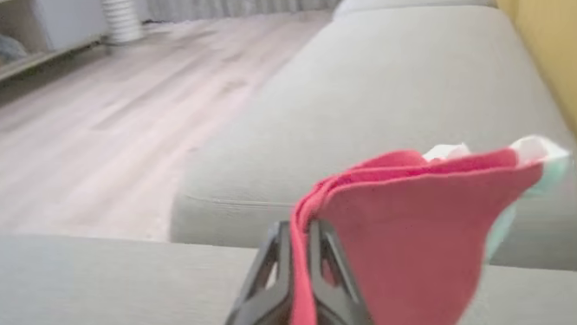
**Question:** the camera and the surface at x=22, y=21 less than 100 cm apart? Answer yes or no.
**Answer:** no

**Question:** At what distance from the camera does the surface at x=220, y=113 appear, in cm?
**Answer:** ~178.9 cm

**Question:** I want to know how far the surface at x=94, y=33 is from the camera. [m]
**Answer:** ~2.828 m

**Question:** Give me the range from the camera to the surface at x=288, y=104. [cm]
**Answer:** ~74.0 cm

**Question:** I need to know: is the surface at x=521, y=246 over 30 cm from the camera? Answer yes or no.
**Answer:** yes

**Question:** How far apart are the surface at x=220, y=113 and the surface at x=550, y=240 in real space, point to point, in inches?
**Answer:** ~58.5 in

